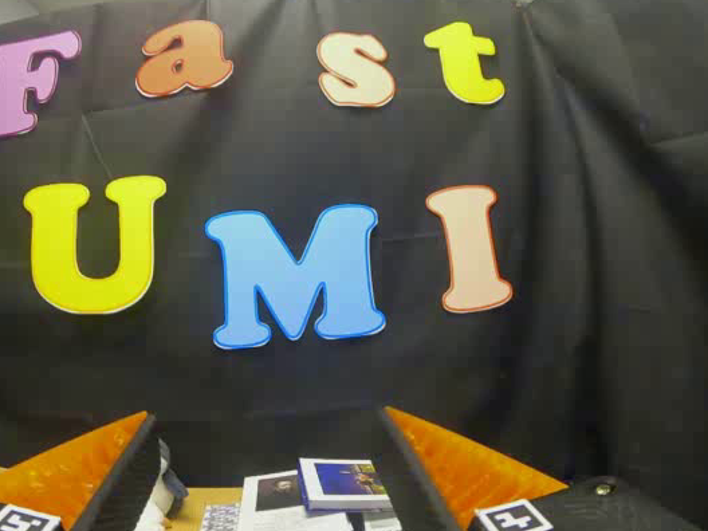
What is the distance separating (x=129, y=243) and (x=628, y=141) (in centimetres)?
112.6

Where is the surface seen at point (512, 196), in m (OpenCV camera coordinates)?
(0.377, -0.177, 0.974)

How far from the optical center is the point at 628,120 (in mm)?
803

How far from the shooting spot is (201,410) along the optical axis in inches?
32.08

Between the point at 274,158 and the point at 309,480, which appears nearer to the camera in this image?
the point at 309,480

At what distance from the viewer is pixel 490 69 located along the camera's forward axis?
101.6 cm

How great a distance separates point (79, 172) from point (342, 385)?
78.2 centimetres

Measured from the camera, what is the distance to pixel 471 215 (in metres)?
0.949

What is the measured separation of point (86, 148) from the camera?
0.825m

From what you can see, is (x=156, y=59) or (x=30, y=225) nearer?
(x=30, y=225)

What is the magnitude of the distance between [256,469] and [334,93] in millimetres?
970

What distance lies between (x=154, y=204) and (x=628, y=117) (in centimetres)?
107.3

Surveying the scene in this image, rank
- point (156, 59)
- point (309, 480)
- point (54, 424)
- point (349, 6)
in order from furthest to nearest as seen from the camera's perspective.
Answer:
point (349, 6), point (156, 59), point (54, 424), point (309, 480)

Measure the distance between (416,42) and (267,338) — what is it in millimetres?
909

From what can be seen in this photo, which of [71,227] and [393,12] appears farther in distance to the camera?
[393,12]

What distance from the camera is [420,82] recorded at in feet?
3.220

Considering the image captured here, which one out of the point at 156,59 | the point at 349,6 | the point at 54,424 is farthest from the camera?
the point at 349,6

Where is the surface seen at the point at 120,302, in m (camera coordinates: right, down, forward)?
(-0.469, 0.091, 0.799)

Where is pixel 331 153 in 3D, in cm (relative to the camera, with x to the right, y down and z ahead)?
(-4.2, -27.5, 91.7)

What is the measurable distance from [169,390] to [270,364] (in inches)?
8.59

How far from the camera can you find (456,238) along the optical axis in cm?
93.9

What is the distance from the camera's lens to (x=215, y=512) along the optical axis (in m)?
0.636

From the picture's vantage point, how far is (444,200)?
0.941 m
